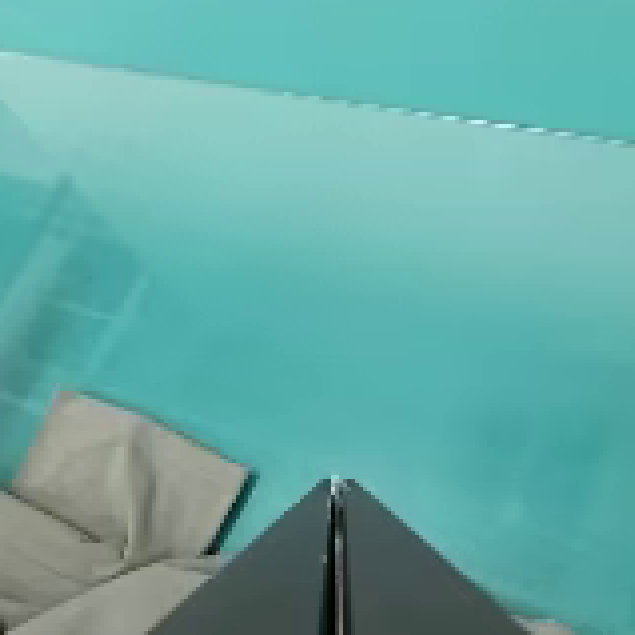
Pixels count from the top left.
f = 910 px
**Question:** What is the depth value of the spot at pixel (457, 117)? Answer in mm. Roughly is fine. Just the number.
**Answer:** 697

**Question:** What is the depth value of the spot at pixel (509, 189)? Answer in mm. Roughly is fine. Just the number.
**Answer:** 653

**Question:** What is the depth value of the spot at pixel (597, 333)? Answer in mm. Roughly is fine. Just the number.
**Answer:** 585

